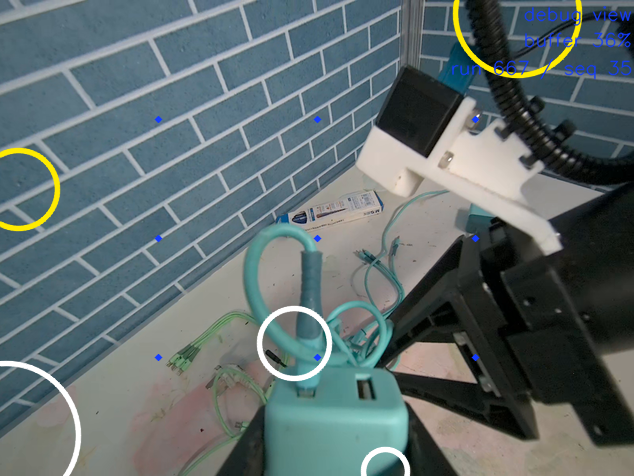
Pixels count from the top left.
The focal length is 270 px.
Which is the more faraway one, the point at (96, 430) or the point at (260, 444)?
the point at (96, 430)
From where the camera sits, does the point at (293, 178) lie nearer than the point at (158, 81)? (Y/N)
N
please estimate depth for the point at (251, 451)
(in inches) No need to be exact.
3 inches
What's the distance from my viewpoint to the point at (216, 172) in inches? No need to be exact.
18 inches
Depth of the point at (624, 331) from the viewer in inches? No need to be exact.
3 inches
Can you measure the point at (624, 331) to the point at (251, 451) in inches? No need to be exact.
5 inches
